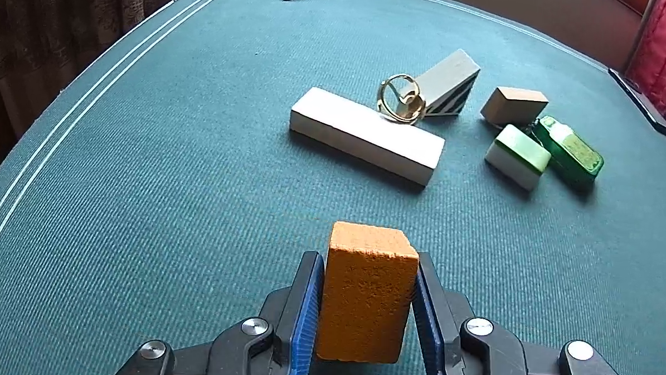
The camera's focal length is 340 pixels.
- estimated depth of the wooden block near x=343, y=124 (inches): 7.7
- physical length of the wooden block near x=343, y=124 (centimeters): 9.0
